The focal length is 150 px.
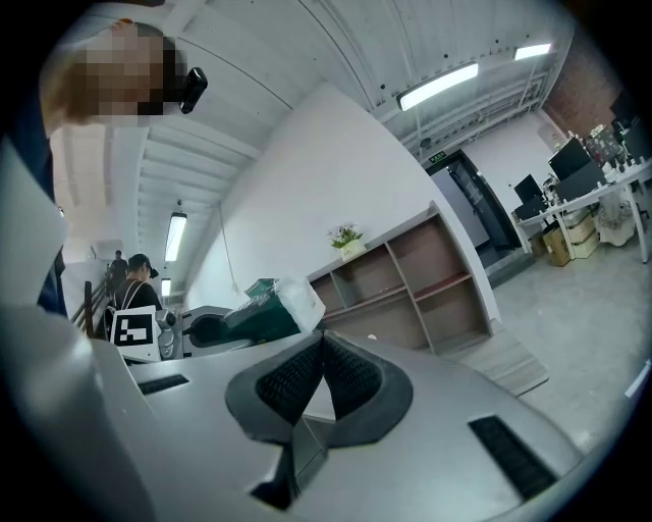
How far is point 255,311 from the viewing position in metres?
0.186

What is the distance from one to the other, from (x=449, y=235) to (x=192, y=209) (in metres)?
2.736

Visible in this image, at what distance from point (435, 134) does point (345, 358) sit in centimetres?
323.9

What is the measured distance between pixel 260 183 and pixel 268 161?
22.6 cm

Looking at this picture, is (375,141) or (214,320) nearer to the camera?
(214,320)

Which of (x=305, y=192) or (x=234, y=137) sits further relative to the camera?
(x=234, y=137)

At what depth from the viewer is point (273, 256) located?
1.214m

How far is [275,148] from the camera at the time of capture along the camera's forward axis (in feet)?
4.126

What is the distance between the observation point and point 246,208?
146.9cm

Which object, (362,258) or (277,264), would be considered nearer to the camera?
(362,258)

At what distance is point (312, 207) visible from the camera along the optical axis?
101.3 cm

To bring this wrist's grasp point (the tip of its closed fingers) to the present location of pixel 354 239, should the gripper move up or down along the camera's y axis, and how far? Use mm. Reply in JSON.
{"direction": "up", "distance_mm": 148}

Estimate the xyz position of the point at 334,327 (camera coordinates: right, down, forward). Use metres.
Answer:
(0.052, 0.436, 0.909)

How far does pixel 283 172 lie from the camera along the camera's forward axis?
3.860 feet

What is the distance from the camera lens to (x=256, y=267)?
4.413 ft

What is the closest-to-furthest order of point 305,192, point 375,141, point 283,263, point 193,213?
1. point 375,141
2. point 305,192
3. point 283,263
4. point 193,213

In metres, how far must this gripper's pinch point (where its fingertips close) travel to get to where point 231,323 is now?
0.156

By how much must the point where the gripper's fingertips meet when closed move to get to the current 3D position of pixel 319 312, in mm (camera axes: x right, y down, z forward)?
(-4, 33, 127)

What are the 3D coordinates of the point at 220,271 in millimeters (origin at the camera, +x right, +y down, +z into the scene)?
(-1392, 183, 1794)

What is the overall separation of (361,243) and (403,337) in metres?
0.546

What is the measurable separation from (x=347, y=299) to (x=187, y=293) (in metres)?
4.236

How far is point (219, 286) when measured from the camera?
1818 millimetres

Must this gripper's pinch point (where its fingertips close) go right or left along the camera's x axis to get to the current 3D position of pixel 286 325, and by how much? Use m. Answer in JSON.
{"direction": "left", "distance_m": 0.047}

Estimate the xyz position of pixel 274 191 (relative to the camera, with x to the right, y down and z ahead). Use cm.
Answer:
(-44.5, -57.5, 123.0)

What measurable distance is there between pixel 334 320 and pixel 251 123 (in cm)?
194.2

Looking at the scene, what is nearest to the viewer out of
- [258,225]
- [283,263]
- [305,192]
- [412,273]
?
[412,273]

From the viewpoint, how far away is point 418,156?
220.7 centimetres
